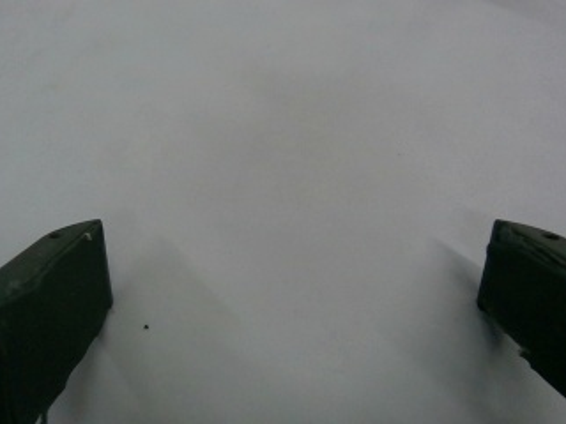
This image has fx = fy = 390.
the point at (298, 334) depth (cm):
9
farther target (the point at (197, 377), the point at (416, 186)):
point at (416, 186)
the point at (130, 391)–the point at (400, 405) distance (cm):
6
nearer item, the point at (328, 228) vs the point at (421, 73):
point at (328, 228)
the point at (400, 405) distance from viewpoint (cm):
9
